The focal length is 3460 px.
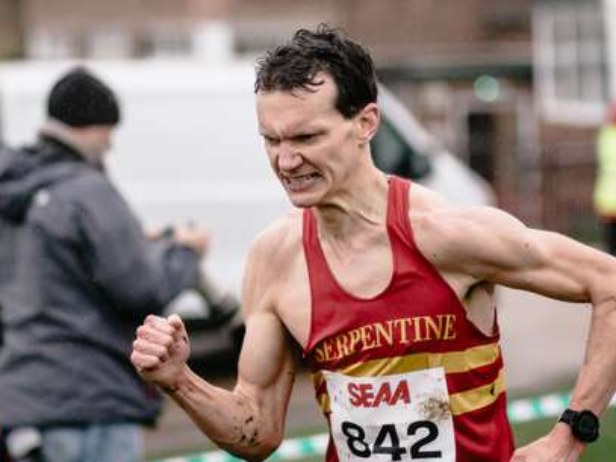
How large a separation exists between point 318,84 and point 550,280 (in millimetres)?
691

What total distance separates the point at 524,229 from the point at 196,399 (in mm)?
824

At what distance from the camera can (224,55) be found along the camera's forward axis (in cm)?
7584

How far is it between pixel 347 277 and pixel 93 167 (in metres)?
4.15

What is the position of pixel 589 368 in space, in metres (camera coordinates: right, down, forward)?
(0.63, 0.31, 7.71)

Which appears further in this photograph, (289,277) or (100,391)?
(100,391)

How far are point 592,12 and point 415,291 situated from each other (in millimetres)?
58031

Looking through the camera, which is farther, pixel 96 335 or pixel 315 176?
pixel 96 335

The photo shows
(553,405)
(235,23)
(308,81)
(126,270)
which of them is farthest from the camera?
(235,23)

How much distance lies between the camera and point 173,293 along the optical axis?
11766mm

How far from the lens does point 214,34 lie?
252ft

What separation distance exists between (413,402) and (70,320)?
389cm

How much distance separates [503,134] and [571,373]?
4843cm

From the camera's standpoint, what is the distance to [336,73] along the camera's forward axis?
757 centimetres

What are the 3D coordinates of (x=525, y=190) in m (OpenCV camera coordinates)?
(3.70, -0.69, 58.76)

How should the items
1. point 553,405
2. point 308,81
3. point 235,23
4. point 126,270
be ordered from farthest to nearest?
point 235,23 > point 553,405 > point 126,270 > point 308,81

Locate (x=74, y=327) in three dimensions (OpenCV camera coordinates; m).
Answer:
(-0.78, 0.32, 11.51)

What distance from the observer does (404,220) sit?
7.79 meters

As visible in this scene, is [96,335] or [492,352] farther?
[96,335]

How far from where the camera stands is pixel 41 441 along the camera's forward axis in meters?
11.5

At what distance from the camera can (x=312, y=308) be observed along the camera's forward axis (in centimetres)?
784

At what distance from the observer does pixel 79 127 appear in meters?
11.8

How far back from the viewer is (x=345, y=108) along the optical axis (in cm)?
758
